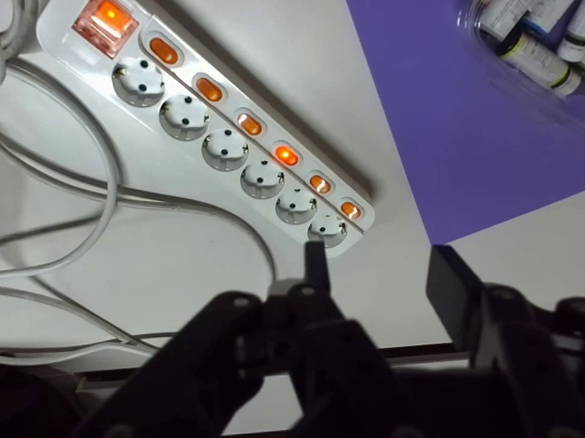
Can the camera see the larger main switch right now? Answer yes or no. yes
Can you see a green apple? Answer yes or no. no
